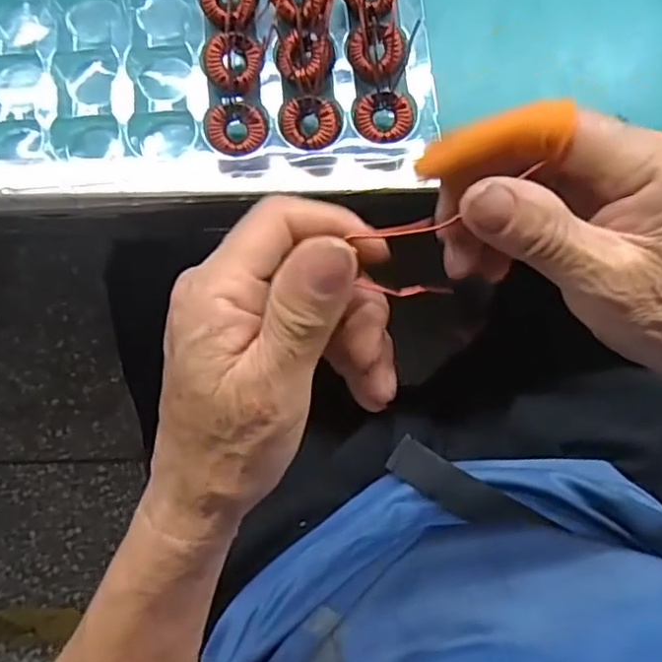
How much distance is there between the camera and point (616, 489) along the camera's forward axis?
14.91 inches

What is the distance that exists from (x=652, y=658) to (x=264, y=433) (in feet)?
0.64

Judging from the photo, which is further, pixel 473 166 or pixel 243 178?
pixel 243 178

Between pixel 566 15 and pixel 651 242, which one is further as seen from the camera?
pixel 566 15

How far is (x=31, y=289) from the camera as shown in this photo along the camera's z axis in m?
1.02

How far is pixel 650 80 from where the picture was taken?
0.31 m

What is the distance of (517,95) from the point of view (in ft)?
1.00

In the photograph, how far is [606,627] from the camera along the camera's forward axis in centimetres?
29.8

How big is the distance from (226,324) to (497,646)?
220mm

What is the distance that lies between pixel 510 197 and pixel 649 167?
0.152ft

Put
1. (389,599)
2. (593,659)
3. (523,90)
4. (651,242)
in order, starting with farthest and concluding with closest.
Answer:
(389,599), (523,90), (593,659), (651,242)

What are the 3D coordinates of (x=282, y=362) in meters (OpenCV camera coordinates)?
(-0.015, 0.009, 0.196)

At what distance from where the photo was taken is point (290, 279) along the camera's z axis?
18.7 centimetres

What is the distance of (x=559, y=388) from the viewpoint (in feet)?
1.38

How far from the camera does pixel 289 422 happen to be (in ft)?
0.67

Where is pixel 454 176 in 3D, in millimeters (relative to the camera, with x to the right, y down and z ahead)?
(42, -53, 210)

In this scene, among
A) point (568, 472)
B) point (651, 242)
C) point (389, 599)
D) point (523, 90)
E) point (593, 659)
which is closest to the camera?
point (651, 242)

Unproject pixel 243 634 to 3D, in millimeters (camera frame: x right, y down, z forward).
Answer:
(-51, 179, 388)

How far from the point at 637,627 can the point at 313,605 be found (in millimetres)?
172

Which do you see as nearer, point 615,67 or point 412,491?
point 615,67

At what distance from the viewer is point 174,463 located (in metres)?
0.22

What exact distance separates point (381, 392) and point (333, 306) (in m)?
0.07

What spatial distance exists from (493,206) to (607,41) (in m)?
0.18
